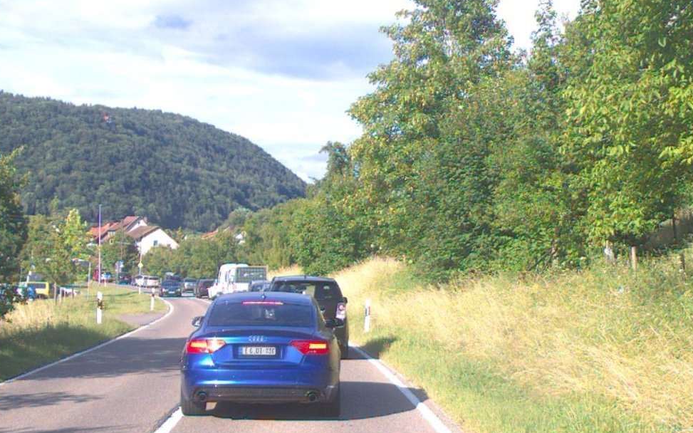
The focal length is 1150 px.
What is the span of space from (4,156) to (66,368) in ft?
18.0

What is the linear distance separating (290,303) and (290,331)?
76cm

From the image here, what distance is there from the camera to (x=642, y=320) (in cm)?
1797

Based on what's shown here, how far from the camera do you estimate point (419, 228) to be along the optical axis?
49.6 m

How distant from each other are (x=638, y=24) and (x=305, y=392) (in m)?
8.11

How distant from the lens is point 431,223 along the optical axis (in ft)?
143

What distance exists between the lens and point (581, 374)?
610 inches

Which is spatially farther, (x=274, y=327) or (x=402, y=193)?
(x=402, y=193)

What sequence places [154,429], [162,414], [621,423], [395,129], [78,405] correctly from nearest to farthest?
[621,423], [154,429], [162,414], [78,405], [395,129]

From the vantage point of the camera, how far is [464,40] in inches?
1872

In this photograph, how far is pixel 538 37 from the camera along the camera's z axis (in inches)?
1228

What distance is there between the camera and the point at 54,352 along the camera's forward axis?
22167 millimetres

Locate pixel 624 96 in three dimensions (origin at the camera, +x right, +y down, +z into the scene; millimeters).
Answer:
(4129, -1698, 16972)

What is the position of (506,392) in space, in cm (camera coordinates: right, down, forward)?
(203, 212, 1441)

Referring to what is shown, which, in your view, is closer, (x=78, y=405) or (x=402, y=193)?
(x=78, y=405)

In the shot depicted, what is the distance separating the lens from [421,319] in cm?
3012

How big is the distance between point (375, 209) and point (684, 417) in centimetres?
4043

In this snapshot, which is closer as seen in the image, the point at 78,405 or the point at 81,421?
the point at 81,421

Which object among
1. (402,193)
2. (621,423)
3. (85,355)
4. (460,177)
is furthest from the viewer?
(402,193)

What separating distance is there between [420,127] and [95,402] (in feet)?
111

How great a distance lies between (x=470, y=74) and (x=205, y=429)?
123 ft

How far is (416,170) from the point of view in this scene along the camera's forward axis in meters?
46.1

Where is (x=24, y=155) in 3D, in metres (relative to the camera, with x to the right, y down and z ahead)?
(-6.40, -1.14, 23.30)
